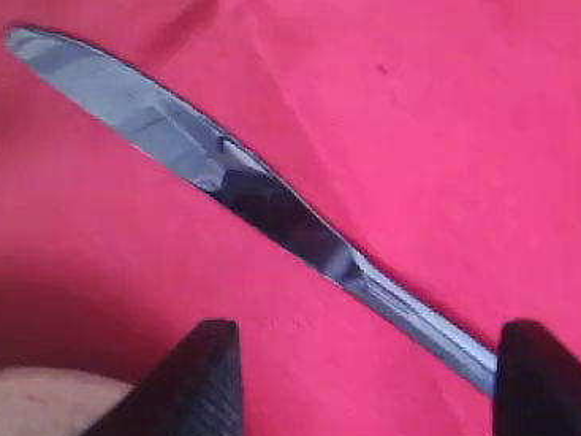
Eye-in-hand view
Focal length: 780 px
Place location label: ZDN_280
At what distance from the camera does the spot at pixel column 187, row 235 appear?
about 21.2 centimetres
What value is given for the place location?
The place location is ZDN_280.
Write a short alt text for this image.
A silver table knife on a bright pinkish-red surface, seen from a gripper's camera.
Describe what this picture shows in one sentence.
A shiny metal table knife lies diagonally on a pinkish-red surface, with dark gripper fingers at the bottom and right and a pale rounded object in the lower left corner.
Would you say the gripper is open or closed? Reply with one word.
Open
